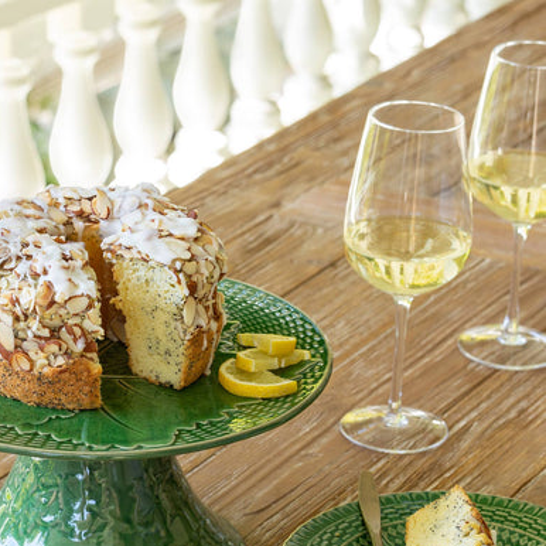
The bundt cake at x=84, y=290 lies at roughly 1.28 m from the camera.
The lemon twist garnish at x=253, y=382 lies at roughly 1.31 m from the camera.
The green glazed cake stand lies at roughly 1.32 m from the camera.
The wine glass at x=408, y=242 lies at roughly 1.45 m from the camera.
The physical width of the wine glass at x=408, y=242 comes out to 0.09 m.
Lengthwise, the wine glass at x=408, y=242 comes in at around 0.25 m.
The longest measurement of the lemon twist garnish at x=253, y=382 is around 0.05 m.
